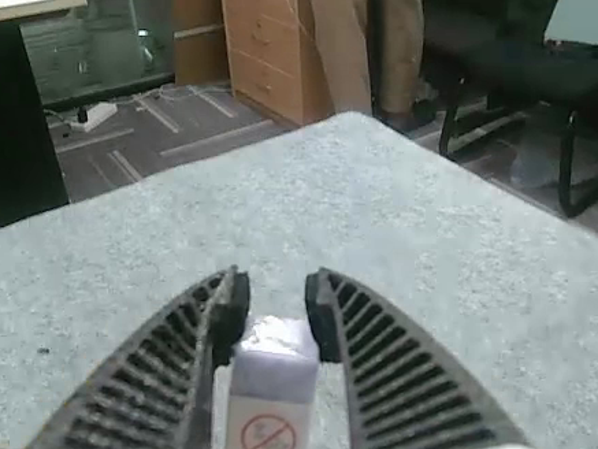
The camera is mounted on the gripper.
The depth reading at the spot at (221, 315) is 12.0cm.
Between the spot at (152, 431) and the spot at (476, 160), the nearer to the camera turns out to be the spot at (152, 431).
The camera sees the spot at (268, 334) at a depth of 12.7cm.
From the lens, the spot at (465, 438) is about 8.9cm away.
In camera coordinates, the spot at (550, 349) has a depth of 43.1cm.
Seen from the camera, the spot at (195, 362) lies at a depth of 10.5cm.
